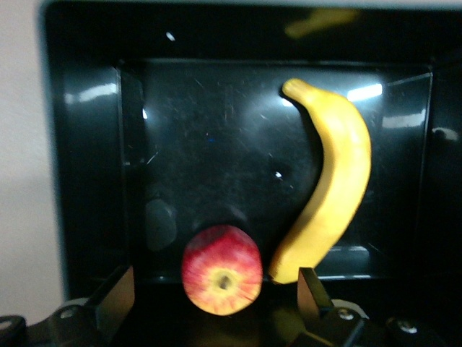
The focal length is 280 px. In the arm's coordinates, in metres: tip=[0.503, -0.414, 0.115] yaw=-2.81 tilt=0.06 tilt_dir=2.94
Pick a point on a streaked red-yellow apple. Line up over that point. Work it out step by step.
Streaked red-yellow apple: pixel (221, 270)
Spot straight below the gripper: (216, 247)
Offset right in the image ≈ 0.003 m
Offset up in the image ≈ -0.018 m
Image right, in the arm's axes = (cos(yaw), sin(yaw)) = (cos(-2.81), sin(-2.81)) = (-0.946, -0.326)
Image up, in the arm's axes = (-sin(yaw), cos(yaw)) = (0.326, -0.946)
Move = offset right × image right + offset up × image up = 0.003 × (-0.946, -0.326) + (-0.018) × (0.326, -0.946) = (-0.009, 0.016) m
New position = tip + move = (0.503, -0.414) + (-0.009, 0.016) = (0.494, -0.398) m
Length of the move = √((-0.009)² + 0.016²) = 0.018 m
Already lined up (within 0.02 m)? 0.018 < 0.02, so yes
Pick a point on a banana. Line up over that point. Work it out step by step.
Banana: pixel (329, 188)
Spot straight below the gripper: (216, 247)
Offset right in the image ≈ 0.099 m
Offset up in the image ≈ 0.040 m
Image right, in the arm's axes = (cos(yaw), sin(yaw)) = (cos(-2.81), sin(-2.81)) = (-0.946, -0.326)
Image up, in the arm's axes = (-sin(yaw), cos(yaw)) = (0.326, -0.946)
Move = offset right × image right + offset up × image up = 0.099 × (-0.946, -0.326) + 0.040 × (0.326, -0.946) = (-0.081, -0.070) m
New position = tip + move = (0.503, -0.414) + (-0.081, -0.070) = (0.422, -0.484) m
Length of the move = √((-0.081)² + (-0.070)²) = 0.107 m
Already lined up (within 0.02 m)? 0.107 ≥ 0.02, so no
